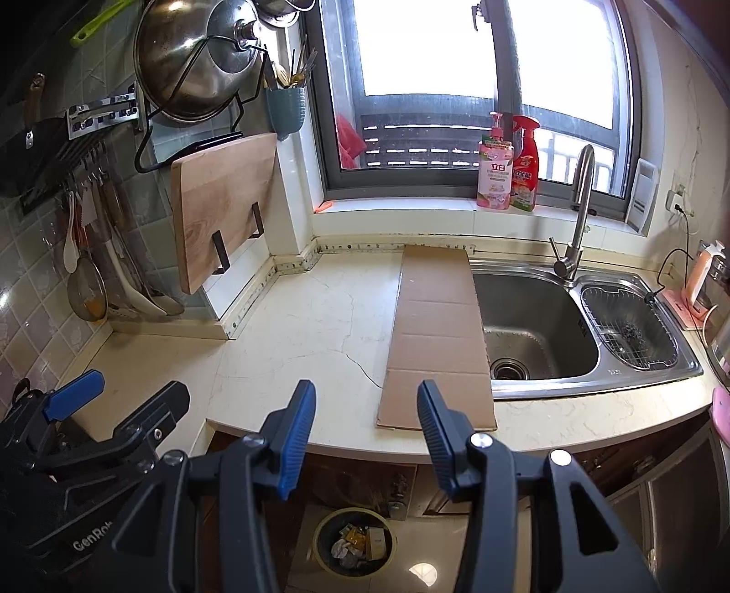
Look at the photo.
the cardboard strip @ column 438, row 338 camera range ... 0.472 metres.
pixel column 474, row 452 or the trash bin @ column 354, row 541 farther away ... The trash bin @ column 354, row 541.
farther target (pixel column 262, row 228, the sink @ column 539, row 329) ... The sink @ column 539, row 329.
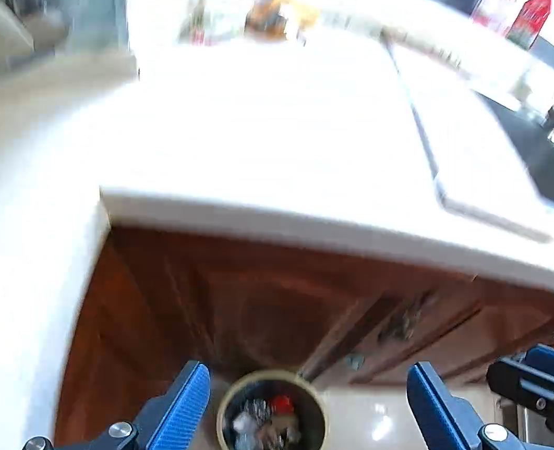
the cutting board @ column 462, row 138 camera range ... 0.330 metres.
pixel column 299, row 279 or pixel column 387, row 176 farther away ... Pixel column 299, row 279.
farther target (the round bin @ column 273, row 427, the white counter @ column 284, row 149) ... The round bin.
